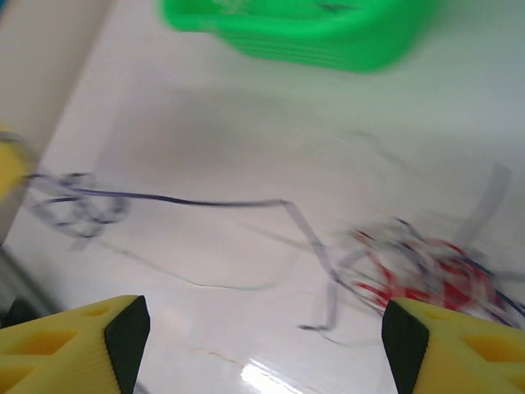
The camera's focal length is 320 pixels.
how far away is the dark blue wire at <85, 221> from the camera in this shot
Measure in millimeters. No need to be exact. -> approximately 448 mm
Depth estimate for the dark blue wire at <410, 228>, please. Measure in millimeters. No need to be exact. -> approximately 221 mm
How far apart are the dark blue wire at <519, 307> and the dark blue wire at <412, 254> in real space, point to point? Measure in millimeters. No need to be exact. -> approximately 61 mm
